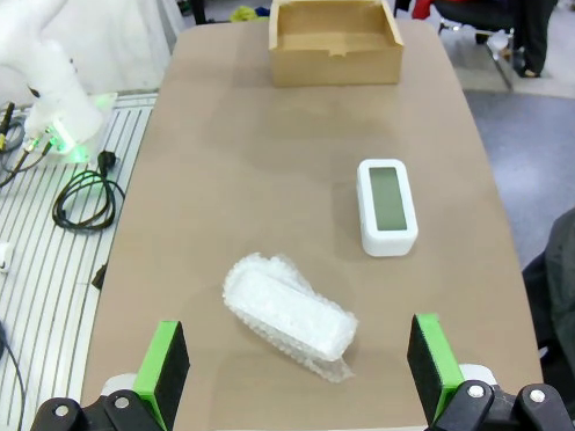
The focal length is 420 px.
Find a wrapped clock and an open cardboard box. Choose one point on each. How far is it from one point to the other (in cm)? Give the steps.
Wrapped clock: pixel (289, 316), depth ≈ 44.2 cm
Open cardboard box: pixel (335, 37), depth ≈ 87.0 cm
Difference in the image plane ≈ 50.0 cm
Depth difference = 87.0 − 44.2 = 42.8 cm
Total distance = √(difference in the image plane² + depth difference²) = √(50.0² + 42.8²) = 65.8 cm
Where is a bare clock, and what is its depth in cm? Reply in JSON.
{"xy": [386, 207], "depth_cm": 55.8}
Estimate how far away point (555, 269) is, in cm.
59.6
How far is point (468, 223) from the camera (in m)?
0.59
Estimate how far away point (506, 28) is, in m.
1.89
